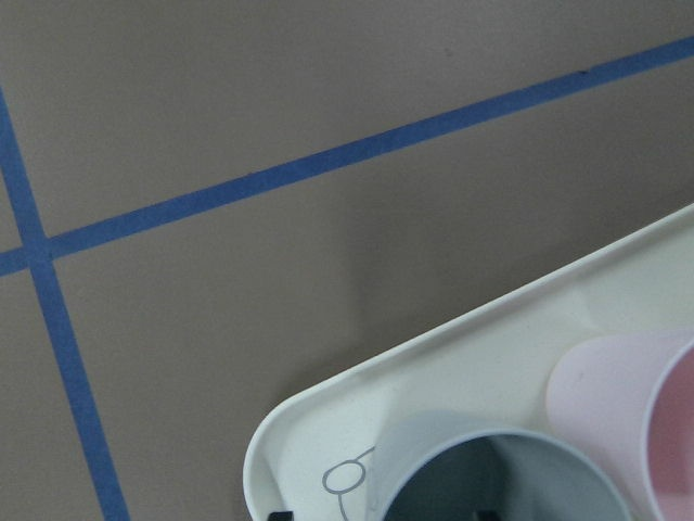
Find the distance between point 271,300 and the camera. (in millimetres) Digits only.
221
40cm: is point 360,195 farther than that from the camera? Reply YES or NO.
NO
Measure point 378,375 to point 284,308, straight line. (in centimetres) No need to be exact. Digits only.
5
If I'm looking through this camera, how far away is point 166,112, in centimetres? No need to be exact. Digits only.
23
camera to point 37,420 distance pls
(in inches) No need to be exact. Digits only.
8
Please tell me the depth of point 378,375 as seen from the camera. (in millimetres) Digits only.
218
